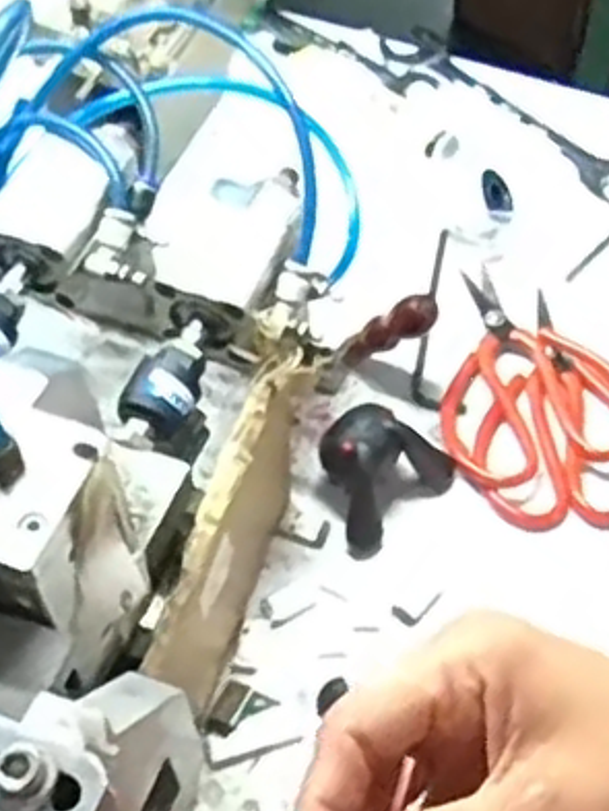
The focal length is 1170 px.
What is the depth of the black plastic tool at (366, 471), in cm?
49.8
